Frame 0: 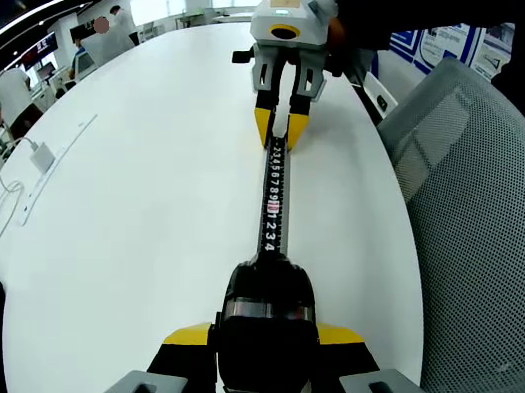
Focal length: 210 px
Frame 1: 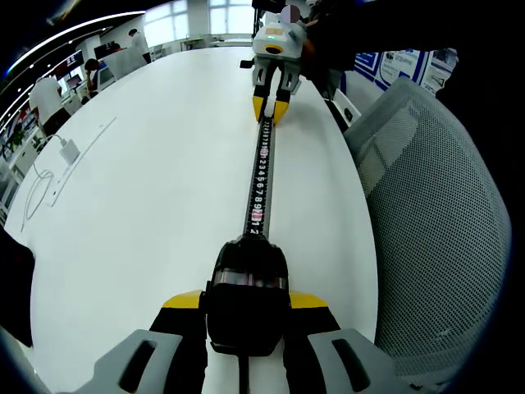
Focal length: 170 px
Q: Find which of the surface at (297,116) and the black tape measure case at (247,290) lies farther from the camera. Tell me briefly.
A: Looks like the surface at (297,116).
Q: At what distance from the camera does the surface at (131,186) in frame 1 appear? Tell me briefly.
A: Somewhere near 21.0 centimeters.
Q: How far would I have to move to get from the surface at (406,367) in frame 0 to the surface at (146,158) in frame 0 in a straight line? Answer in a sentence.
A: That's roughly 37.8 centimeters.
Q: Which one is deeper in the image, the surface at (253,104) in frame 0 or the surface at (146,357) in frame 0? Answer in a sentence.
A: The surface at (253,104) in frame 0 is further away.
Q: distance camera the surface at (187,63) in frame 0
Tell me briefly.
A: About 50.5 centimeters from the camera.
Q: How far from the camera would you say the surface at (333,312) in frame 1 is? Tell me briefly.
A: Looks like 14.4 centimeters.
